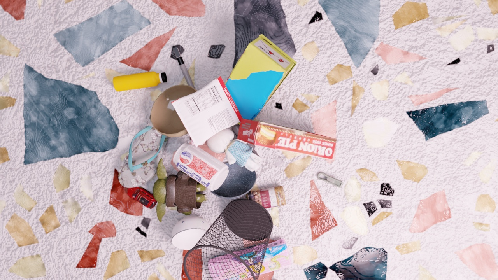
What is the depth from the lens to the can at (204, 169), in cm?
94.6
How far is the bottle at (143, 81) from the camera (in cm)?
101.0
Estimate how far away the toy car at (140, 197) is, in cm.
102.5
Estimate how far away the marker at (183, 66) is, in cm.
101.9
